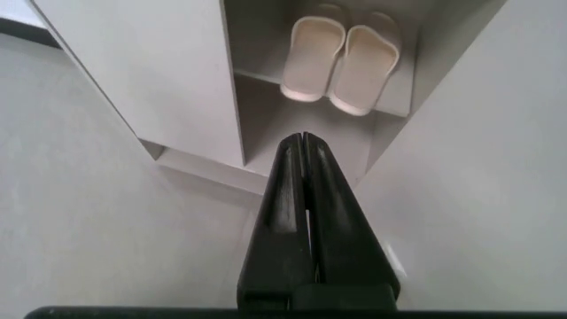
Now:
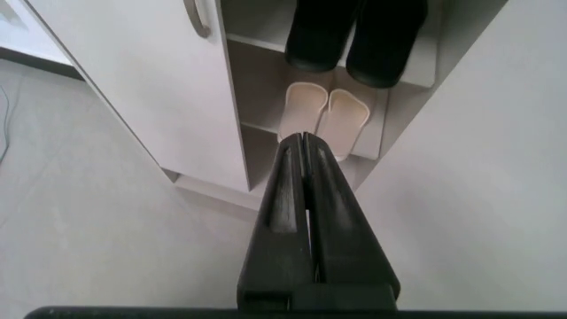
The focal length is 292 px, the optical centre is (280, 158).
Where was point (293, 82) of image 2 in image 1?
[301, 18]
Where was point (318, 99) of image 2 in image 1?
[332, 40]
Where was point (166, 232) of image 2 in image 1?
[145, 218]
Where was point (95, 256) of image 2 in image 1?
[59, 245]
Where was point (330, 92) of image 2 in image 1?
[348, 30]
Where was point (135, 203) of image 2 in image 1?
[110, 184]
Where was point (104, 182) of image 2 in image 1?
[75, 160]
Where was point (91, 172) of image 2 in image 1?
[60, 148]
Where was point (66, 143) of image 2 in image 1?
[31, 115]
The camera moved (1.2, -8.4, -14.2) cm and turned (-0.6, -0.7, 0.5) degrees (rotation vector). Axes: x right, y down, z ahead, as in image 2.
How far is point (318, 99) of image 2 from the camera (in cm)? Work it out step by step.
Same point in image 1: (332, 40)
Lens distortion: small
With the camera's turn undone = (332, 40) rotated by (0.6, 0.7, -0.5) degrees = (335, 36)
Shift in y = 36 − 99 = -63 px
Pixels from centre = 36 − 158 = -122 px
Depth = (focal length × move down − pixels from centre × move ahead) ÷ shift = (292 × (-8.4) − (-122) × (-14.2)) ÷ (-63) = (-2452.8 − 1732.4) ÷ (-63) = -4185.2 ÷ (-63) = 66.4 cm
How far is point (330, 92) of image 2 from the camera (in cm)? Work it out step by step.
Same point in image 1: (348, 30)
Lens distortion: small
With the camera's turn undone = (348, 30) rotated by (0.6, 0.7, -0.5) degrees = (351, 25)
Shift in y = 25 − 92 = -67 px
Pixels from centre = 25 − 158 = -133 px
Depth = (focal length × move down − pixels from centre × move ahead) ÷ shift = (292 × (-8.4) − (-133) × (-14.2)) ÷ (-67) = (-2452.8 − 1888.6) ÷ (-67) = -4341.4 ÷ (-67) = 64.8 cm
